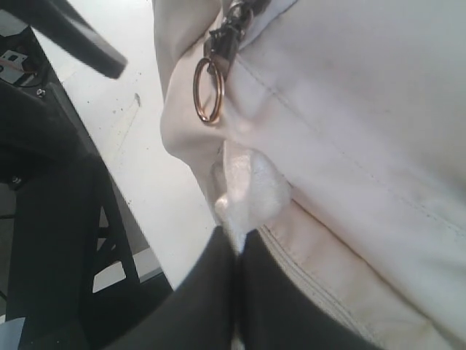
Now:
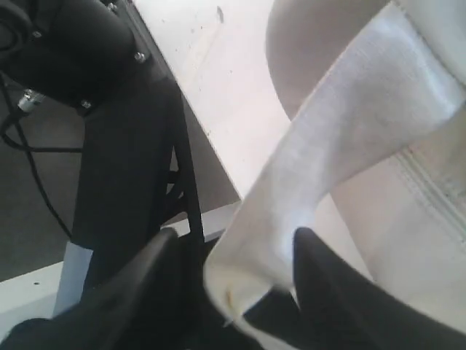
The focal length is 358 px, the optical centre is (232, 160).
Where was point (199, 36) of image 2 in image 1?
[120, 116]
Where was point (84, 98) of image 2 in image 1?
[14, 175]
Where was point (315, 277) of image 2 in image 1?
on the gripper
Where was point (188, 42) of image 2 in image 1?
[111, 121]
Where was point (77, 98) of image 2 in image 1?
[8, 176]
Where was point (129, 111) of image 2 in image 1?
[58, 183]
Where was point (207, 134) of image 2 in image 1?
[128, 203]
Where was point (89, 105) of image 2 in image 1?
[19, 180]
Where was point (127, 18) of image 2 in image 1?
[54, 100]
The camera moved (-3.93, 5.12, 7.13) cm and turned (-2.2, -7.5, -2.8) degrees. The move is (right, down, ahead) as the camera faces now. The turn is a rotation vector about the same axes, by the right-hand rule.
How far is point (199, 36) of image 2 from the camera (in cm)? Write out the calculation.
Same point in image 1: (120, 116)
Lens distortion: small
Without the rotation = (120, 116) rotated by (2.2, 7.5, 2.8) degrees = (172, 99)
Parallax in y = 99 - 36 = 63 px
Pixels from centre = 99 - 160 = -61 px
Depth = (focal length * move down - pixels from centre * move ahead) / parallax = (358 * 5.12 - (-61) * 7.13) / 63 = (1832.96 - (-434.93)) / 63 = 2267.89 / 63 = 36.0 cm
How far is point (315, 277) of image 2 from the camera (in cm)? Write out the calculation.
Same point in image 1: it moves with the camera, so can't triangulate
Depth: about 9.8 cm
